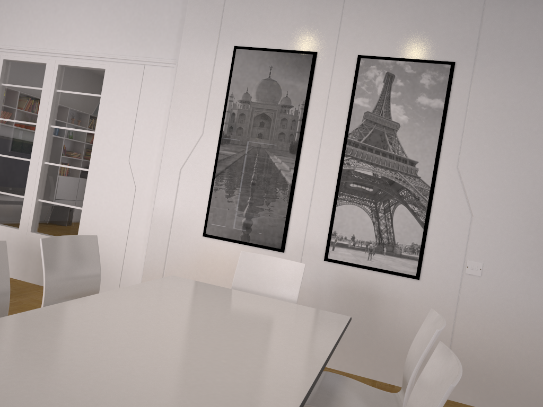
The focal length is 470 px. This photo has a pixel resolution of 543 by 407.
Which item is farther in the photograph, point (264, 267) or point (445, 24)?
point (445, 24)

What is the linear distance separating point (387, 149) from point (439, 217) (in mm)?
684

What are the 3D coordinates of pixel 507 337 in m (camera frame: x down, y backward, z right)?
(1.10, -3.59, 1.81)

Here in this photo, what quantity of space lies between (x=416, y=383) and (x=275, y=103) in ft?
9.53

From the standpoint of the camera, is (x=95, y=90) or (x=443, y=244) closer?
(x=443, y=244)

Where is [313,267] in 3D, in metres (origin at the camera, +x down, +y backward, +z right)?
(0.64, -4.04, 0.36)

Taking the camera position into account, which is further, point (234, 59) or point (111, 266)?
point (111, 266)

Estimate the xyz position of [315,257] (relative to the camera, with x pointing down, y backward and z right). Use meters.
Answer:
(0.55, -4.04, 0.38)

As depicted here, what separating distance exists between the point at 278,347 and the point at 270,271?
1.26 metres

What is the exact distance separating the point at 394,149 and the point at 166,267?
2.34m

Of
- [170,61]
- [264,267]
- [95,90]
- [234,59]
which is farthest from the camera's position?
[95,90]

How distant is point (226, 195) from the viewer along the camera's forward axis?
14.0ft

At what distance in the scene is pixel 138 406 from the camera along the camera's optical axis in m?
1.30

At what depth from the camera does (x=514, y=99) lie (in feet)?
12.0

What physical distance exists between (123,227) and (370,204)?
249 centimetres

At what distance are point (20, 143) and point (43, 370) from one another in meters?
4.48

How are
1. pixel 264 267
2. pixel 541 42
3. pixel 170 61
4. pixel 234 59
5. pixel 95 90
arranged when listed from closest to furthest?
pixel 264 267, pixel 541 42, pixel 234 59, pixel 170 61, pixel 95 90

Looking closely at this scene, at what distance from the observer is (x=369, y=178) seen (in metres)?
3.92

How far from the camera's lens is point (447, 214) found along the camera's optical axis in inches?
148

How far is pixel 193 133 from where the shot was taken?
4.42 m

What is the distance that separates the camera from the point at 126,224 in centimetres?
475

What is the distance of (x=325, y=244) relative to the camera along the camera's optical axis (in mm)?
4016

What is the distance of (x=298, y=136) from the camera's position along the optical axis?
4.11m
